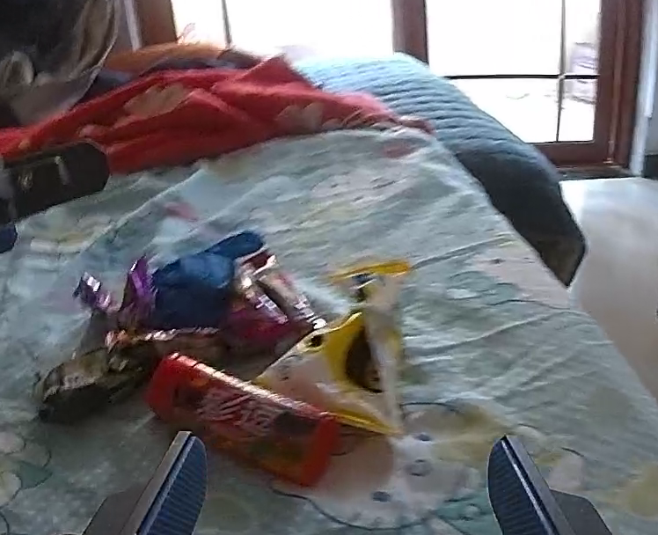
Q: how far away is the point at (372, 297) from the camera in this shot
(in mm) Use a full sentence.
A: Relative to the camera, the point at (372, 297) sits at a depth of 282 mm.
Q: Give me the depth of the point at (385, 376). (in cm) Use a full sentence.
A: Relative to the camera, the point at (385, 376) sits at a depth of 25.4 cm.
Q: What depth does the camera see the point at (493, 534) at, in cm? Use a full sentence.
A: The camera sees the point at (493, 534) at a depth of 18.9 cm.
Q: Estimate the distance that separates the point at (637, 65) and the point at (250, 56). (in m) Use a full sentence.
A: Going straight from the point at (637, 65) to the point at (250, 56) covers 1.409 m.
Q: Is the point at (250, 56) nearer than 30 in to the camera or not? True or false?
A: false
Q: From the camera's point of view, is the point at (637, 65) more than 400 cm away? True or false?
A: false
